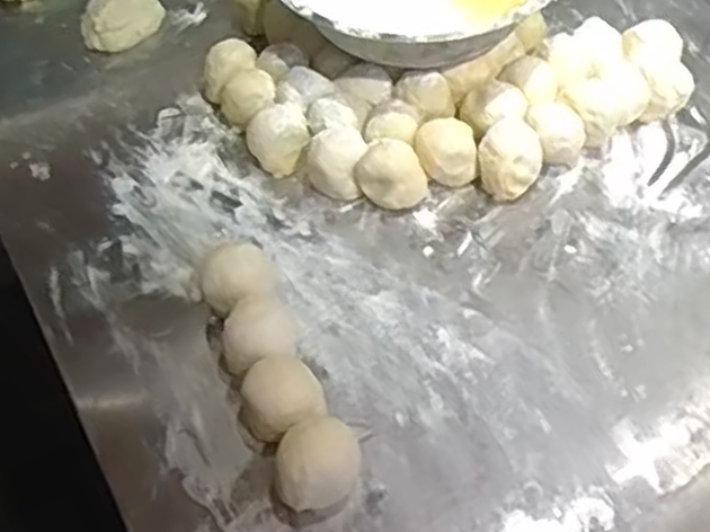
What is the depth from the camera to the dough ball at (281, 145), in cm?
76.2
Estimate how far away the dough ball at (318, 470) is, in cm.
55.2
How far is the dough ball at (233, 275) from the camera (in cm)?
65.1
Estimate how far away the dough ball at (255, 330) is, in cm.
62.3
